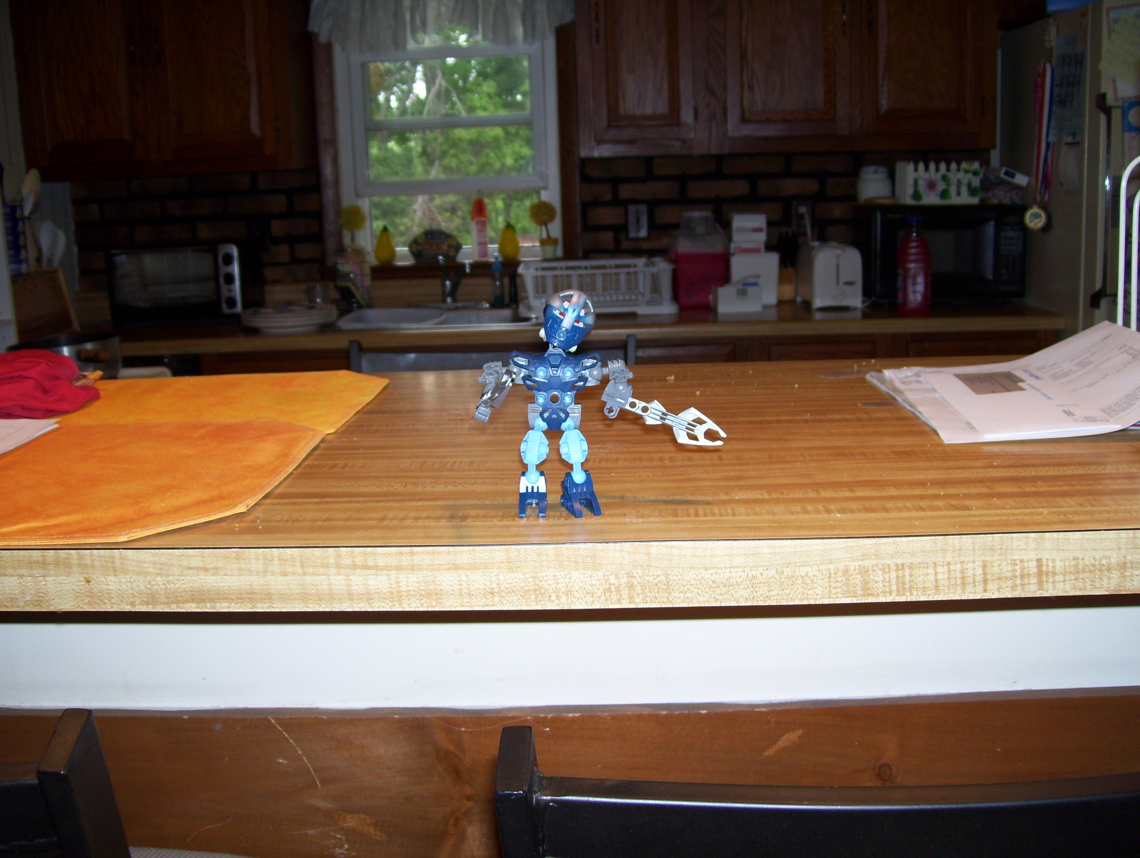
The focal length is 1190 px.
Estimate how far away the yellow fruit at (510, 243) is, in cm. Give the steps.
Edge pixels: (508, 221), (511, 260)
True span ≈ 12.7 cm
Span in the image = √((511 - 508)² + (260 - 221)²) = 39 px
Distance from the camera = focal length × true span / span in the image = 1190 × 12.7 / 39 = 387.5 cm
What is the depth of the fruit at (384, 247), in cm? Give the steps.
Edge pixels: (381, 226), (393, 263)
True span ≈ 12.2 cm
Span in the image = √((393 - 381)² + (263 - 226)²) = 39 px
Distance from the camera = focal length × true span / span in the image = 1190 × 12.2 / 39 = 372.3 cm
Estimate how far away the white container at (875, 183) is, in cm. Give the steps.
Edge pixels: (856, 185), (893, 185)
True span ≈ 10.9 cm
Span in the image = 893 - 856 = 37 px
Distance from the camera = focal length × true span / span in the image = 1190 × 10.9 / 37 = 350.6 cm
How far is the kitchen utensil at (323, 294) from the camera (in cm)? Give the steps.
Edge pixels: (303, 293), (337, 293)
True span ≈ 10.4 cm
Span in the image = 337 - 303 = 34 px
Distance from the camera = focal length × true span / span in the image = 1190 × 10.4 / 34 = 364.0 cm
